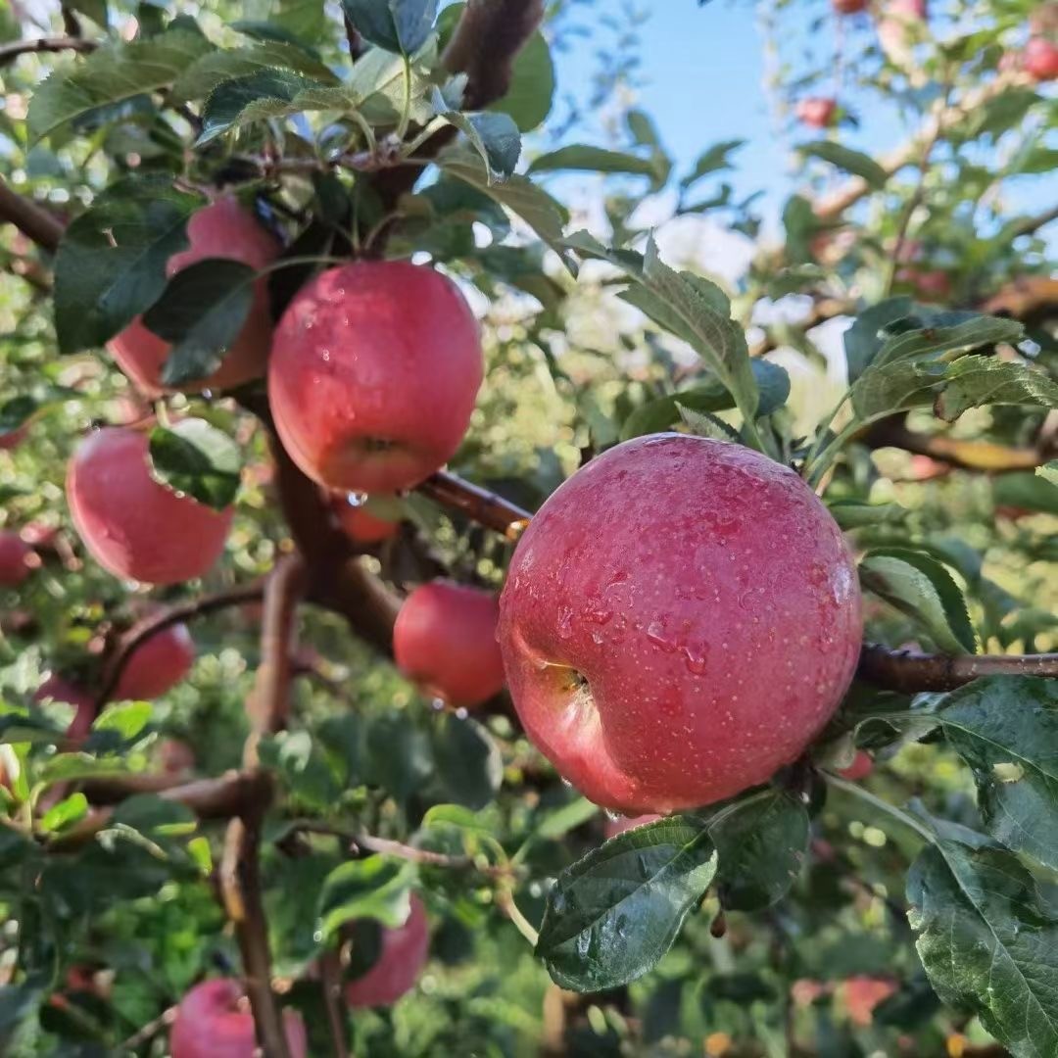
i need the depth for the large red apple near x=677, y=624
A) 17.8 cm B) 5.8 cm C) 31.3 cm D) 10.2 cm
C)
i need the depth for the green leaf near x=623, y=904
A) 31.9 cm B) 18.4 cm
A)
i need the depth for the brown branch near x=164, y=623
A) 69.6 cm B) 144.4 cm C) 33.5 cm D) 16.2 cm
A)
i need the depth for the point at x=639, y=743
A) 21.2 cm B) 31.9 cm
B)
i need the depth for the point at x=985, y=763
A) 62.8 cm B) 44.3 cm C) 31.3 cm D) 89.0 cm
C)
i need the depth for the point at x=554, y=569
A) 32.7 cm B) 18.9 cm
A)
